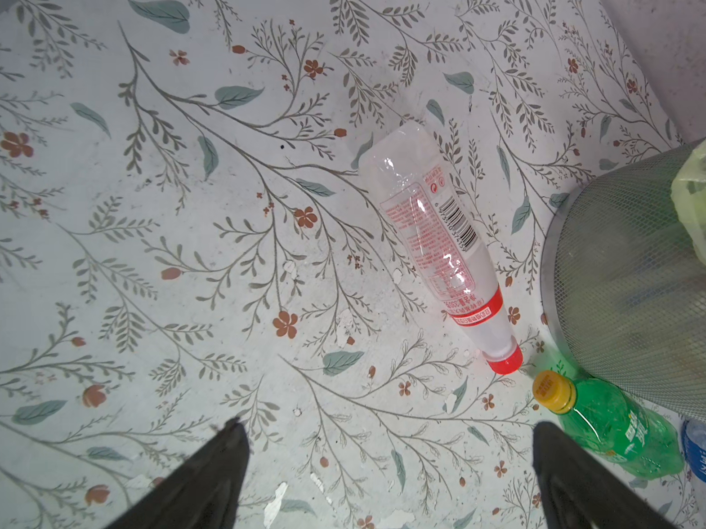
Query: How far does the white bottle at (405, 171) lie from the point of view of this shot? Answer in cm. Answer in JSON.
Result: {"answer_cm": 18.4}
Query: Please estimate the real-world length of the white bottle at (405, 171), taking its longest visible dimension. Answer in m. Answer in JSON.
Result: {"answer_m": 0.195}
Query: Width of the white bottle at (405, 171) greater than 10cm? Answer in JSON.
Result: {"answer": false}
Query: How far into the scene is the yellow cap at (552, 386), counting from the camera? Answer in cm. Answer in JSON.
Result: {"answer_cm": 25.4}
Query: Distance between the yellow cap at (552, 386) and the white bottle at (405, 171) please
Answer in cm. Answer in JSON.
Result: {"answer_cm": 20.7}
